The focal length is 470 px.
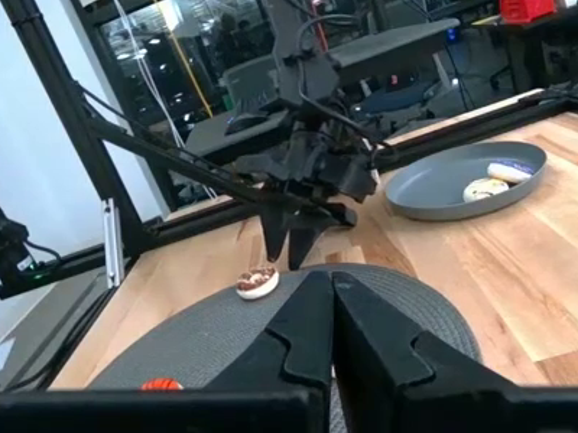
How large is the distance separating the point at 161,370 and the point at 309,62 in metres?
0.35

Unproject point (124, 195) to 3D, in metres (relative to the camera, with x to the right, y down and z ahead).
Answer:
(-0.275, -0.035, 0.785)

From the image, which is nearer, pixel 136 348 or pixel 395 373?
pixel 395 373

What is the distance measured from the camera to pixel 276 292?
1.663 feet

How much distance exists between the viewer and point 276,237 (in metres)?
0.52

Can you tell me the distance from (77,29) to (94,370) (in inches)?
148.64

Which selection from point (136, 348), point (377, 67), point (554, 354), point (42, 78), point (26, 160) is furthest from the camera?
point (26, 160)

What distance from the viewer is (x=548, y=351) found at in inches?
12.16

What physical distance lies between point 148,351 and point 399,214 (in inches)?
12.95

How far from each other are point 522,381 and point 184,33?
380.5 centimetres

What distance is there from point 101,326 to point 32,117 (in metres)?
2.99

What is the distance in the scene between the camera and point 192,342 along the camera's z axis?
469 millimetres

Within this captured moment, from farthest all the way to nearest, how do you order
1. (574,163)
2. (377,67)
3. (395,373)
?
(377,67) → (574,163) → (395,373)

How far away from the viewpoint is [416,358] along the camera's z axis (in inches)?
2.56

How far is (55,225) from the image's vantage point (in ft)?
10.34

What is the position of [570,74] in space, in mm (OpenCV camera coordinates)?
(1889, -957, 3121)

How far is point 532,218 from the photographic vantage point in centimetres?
46.6

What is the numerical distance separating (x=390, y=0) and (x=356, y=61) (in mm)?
2579

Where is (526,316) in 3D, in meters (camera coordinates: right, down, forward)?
(0.175, 0.074, 0.345)

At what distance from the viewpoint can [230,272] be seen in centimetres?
59.7

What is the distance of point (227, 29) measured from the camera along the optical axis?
3.61 meters

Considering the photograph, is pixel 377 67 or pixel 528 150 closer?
pixel 528 150

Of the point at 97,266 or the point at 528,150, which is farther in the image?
the point at 97,266
